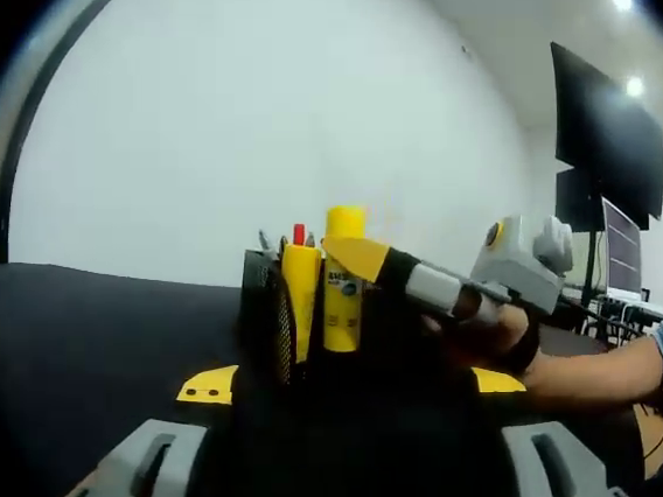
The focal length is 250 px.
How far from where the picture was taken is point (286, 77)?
54.2cm

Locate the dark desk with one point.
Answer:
[90, 331]

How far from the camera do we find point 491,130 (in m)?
1.182

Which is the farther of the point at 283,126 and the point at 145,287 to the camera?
the point at 283,126

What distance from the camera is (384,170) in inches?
29.38

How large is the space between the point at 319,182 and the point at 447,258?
2.154ft

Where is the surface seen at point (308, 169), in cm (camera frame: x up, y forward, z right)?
(20.1, 61.3, -6.0)

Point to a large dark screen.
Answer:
(609,139)

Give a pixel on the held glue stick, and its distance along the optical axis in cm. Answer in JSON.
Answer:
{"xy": [344, 279], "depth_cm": 18.2}

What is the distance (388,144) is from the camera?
74.6cm

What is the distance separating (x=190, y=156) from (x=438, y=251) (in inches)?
35.33

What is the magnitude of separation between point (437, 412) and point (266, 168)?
0.561m

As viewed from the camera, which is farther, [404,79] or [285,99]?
[404,79]

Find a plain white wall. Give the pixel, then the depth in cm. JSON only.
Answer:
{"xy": [265, 121], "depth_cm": 53.3}

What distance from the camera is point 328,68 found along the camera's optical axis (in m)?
0.604

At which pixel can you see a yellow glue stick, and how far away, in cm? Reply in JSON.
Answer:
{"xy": [301, 296], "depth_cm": 18.2}

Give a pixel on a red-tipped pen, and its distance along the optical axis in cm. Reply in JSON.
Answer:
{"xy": [299, 235], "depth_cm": 20.0}

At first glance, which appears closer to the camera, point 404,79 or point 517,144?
point 404,79

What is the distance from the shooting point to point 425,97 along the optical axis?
0.837 m

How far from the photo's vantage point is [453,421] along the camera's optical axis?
0.133 meters

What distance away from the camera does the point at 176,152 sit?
42.8 centimetres

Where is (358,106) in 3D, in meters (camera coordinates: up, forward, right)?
(0.439, 0.676, 0.076)

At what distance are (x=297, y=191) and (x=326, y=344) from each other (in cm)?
47.7
